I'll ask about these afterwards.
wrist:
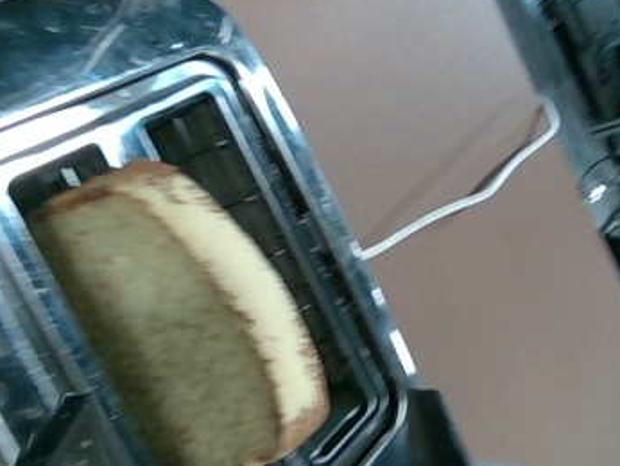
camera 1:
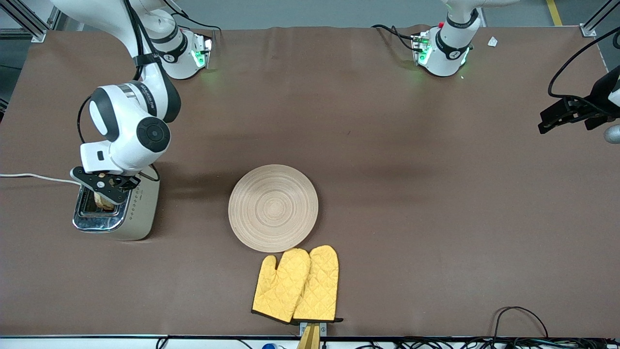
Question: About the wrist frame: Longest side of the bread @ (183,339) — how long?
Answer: 96 mm.

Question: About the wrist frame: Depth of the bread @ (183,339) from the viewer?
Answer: 197 mm.

